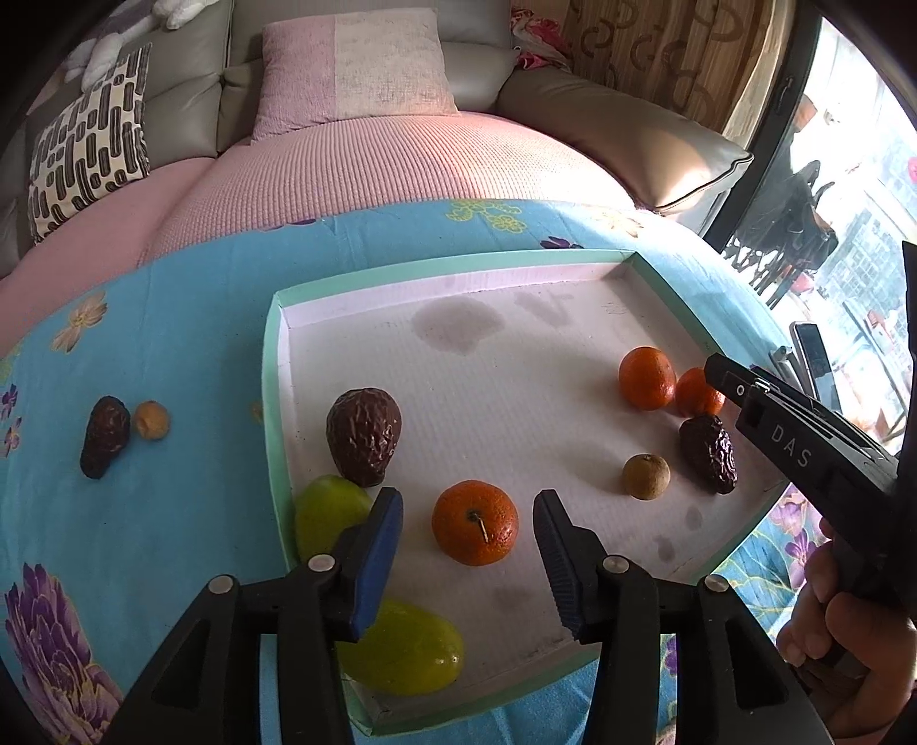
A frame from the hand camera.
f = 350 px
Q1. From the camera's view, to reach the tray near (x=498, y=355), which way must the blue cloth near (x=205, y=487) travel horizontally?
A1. right

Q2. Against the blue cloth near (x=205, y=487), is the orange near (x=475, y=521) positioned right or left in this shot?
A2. right

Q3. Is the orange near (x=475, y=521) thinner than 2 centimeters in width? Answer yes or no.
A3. No

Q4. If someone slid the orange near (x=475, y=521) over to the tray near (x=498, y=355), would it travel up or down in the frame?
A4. up

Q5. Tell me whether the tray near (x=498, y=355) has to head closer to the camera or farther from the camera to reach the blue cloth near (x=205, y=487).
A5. closer

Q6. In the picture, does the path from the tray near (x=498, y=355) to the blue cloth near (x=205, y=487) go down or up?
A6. down

